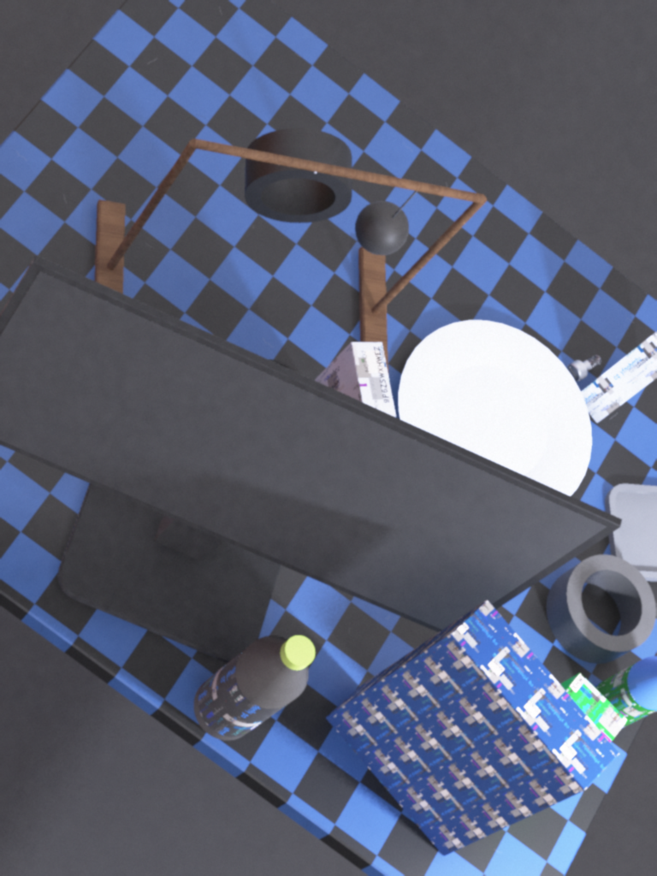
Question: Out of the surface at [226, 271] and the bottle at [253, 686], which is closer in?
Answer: the bottle at [253, 686]

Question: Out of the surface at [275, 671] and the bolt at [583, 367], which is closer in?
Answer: the surface at [275, 671]

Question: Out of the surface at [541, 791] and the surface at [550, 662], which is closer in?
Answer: the surface at [541, 791]

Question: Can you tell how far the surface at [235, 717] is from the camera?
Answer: 2.12 m

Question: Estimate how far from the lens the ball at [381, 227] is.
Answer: 2.23 m

